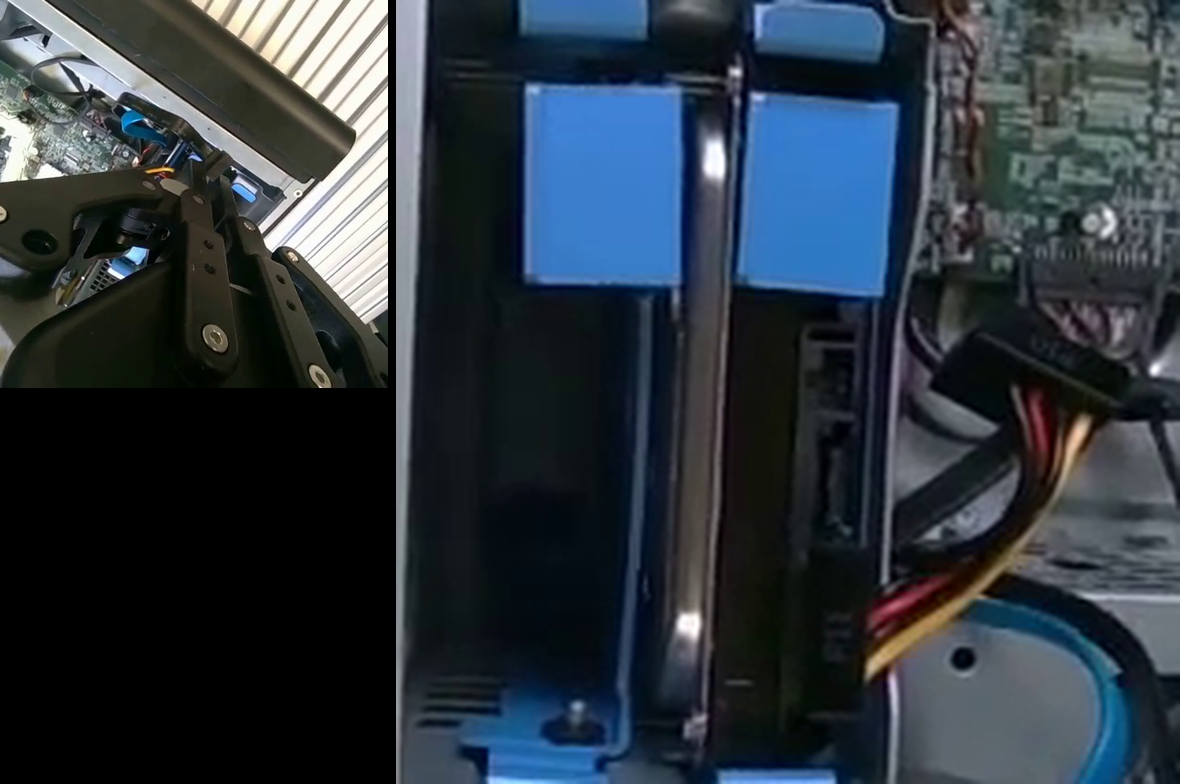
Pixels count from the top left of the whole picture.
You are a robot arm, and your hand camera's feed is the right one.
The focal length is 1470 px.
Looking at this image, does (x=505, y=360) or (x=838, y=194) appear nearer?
(x=838, y=194)

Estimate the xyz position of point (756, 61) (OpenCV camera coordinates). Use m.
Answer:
(-0.004, -0.044, 0.198)

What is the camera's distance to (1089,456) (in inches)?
14.08

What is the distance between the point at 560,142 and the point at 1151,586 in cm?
15.0

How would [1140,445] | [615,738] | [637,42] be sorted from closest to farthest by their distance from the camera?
1. [637,42]
2. [615,738]
3. [1140,445]

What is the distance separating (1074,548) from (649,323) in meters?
0.152

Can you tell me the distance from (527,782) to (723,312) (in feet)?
0.222

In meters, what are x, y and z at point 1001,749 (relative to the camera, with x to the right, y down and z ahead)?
(0.038, 0.064, 0.262)

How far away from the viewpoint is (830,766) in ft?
0.654

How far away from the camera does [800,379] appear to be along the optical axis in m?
0.202

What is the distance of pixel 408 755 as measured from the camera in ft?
0.637

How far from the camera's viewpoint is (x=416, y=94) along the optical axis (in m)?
0.175

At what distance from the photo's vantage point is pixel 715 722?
199 millimetres

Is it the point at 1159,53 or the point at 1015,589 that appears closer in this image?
the point at 1015,589

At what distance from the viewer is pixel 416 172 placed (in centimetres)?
17.6

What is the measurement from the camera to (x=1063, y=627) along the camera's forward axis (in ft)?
0.751

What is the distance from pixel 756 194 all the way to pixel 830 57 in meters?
0.020
